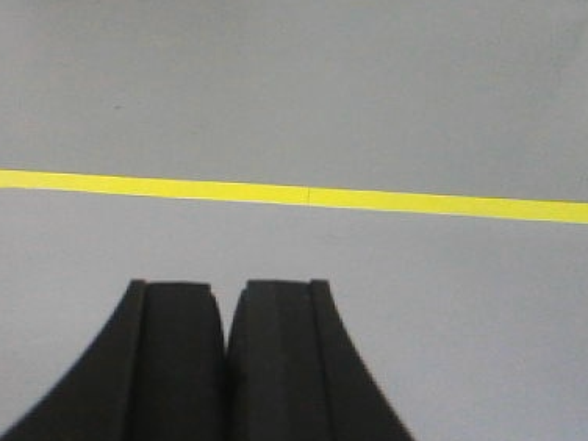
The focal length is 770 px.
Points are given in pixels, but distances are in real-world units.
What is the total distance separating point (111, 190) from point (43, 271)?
232 mm

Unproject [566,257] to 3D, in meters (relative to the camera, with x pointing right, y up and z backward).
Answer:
(0.455, -0.058, -1.354)

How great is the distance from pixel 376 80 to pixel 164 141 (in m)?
0.514

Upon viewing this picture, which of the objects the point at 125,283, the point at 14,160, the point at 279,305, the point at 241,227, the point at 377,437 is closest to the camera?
the point at 377,437

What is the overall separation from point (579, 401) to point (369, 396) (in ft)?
3.747

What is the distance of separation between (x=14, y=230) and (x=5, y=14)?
91.0 cm

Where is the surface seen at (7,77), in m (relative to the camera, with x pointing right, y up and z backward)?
(-0.695, 0.345, -1.802)

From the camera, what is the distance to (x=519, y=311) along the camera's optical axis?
4.155 ft

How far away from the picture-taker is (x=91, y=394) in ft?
0.305

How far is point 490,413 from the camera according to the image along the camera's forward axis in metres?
1.134

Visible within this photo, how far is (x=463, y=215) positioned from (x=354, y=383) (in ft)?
4.482

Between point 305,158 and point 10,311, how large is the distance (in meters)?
0.636

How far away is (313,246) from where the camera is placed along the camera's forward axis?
1.372 m

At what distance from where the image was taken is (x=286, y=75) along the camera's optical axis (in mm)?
1793

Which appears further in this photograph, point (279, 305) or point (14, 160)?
point (14, 160)

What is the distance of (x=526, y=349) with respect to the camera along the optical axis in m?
1.212

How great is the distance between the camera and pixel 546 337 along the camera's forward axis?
48.41 inches

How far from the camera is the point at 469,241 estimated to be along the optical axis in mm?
1381

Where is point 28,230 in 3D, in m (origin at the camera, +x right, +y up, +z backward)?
(-0.490, -0.020, -1.404)

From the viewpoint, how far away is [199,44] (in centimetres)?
190.7

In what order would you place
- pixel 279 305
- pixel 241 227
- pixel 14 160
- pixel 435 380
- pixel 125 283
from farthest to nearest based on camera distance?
pixel 14 160 > pixel 241 227 > pixel 125 283 > pixel 435 380 > pixel 279 305

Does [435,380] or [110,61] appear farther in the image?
[110,61]
